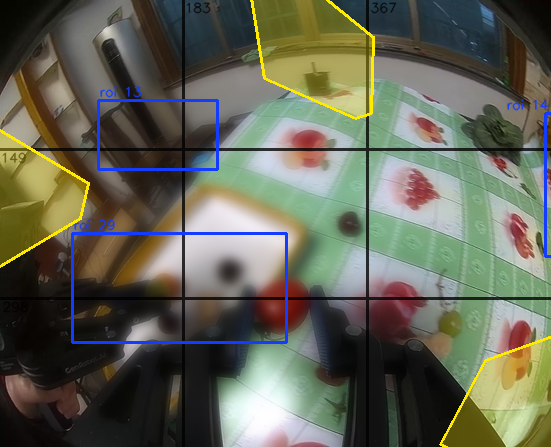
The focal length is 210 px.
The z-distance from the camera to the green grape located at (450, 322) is 14.3cm.
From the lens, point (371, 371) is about 5.6cm away.
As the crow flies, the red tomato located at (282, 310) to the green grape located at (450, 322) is 17.1cm.
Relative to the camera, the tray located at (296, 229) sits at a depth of 22.2cm.
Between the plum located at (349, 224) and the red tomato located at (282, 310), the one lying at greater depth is the plum.
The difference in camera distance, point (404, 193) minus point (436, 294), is 8.3cm.
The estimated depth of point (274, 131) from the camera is 34.8cm.
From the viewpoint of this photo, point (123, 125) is 111.9cm away.
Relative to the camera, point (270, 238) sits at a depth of 26.3cm.
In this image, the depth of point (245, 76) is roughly 114.7cm.
